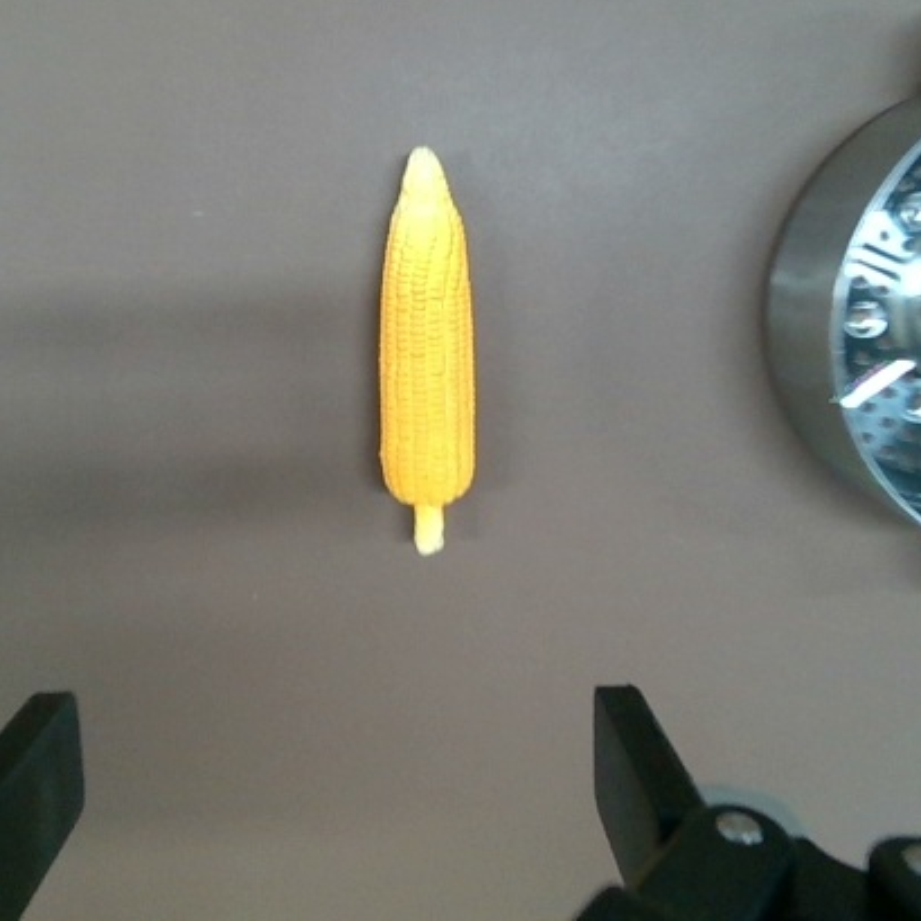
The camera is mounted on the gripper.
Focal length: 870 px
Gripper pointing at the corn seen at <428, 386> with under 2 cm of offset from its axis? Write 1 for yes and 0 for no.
0
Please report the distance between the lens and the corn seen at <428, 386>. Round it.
41 cm
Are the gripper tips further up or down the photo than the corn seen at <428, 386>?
down
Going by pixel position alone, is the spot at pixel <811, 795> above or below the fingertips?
below
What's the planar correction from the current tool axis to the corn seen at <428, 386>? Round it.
right 3 cm; up 3 cm
